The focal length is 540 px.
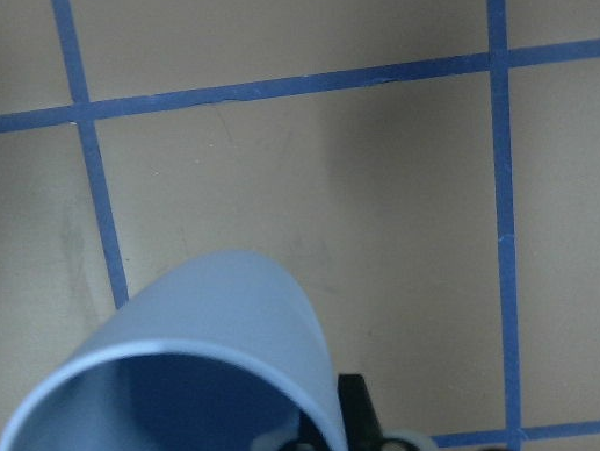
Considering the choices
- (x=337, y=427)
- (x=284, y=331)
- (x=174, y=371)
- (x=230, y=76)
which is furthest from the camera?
(x=230, y=76)

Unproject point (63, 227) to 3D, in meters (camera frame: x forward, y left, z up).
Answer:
(0.324, 0.143, -0.001)

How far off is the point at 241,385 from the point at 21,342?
20.7 centimetres

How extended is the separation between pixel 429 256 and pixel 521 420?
5.09 inches

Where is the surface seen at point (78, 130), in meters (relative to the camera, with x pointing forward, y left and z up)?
(0.309, 0.128, 0.055)

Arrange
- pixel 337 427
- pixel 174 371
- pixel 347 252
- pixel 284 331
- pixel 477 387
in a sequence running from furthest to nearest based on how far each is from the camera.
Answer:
1. pixel 477 387
2. pixel 347 252
3. pixel 174 371
4. pixel 284 331
5. pixel 337 427

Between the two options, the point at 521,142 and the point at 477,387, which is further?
the point at 477,387

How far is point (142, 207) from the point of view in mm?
321

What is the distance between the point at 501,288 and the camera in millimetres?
332

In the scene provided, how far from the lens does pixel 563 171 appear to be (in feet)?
1.03

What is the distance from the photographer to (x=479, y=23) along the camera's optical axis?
0.29m

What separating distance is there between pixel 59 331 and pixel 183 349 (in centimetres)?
25.0

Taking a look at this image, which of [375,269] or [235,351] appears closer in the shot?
[235,351]

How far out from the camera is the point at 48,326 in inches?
13.44

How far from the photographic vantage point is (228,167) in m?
0.31

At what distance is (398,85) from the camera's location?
0.988 feet

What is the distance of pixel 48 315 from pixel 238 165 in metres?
0.16

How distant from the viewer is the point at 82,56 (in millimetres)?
299

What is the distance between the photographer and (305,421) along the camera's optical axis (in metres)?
0.13

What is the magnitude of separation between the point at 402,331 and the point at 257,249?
0.10 metres

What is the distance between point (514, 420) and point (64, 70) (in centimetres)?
35.0

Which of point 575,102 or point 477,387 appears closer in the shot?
point 575,102

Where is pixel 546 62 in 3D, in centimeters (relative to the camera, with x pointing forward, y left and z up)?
(29.7, -13.6, 9.0)
